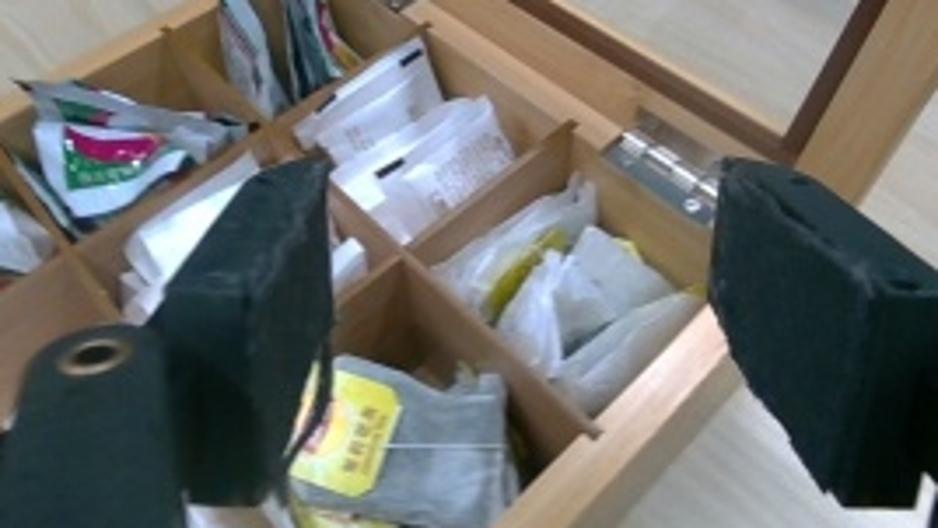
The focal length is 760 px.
Suppose another picture is butted against this photo's right edge. Is the lid nearer that shared border than the opposite edge?
yes

To tow the box near (610,117) closer to the centre of the photo, which side of it should the rope be tied to, right or left?
left

To tow the lid further from the centre of the photo, which side of it should the rope be tied to, left or right?
right

